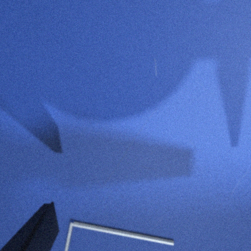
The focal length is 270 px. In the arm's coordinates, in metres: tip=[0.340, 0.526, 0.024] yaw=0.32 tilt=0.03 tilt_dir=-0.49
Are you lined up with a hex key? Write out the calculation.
Hex key: pixel (111, 231)
Spot straight below the gripper: (157, 166)
Gap right in the picture: about -0.030 m
Gap up in the picture: about -0.045 m
Picture right, in the arm's axes = (cos(yaw), sin(yaw)) = (cos(0.32), sin(0.32)) = (0.949, 0.315)
Picture up, in the arm's axes = (-sin(yaw), cos(yaw)) = (-0.315, 0.949)
Move = gap right * picture right + gap up * picture up = -0.030 * (0.949, 0.315) + (-0.045) * (-0.315, 0.949) = (-0.014, -0.052) m
Goal = tip + move = (0.340, 0.526) + (-0.014, -0.052) = (0.326, 0.474) m
Length of the move = sqrt((-0.014)^2 + (-0.052)^2) = 0.054 m
Lined up (within 0.02 m)? 0.054 >= 0.02, so no
